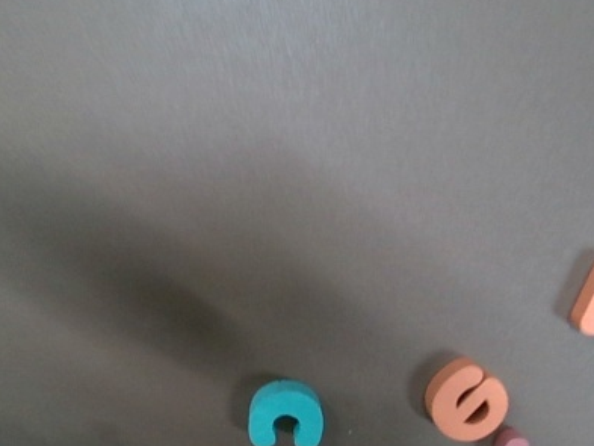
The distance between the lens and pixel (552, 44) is 7.1 in.
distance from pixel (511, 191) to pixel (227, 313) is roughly 3.8 in
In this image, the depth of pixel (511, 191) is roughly 7.3 in.
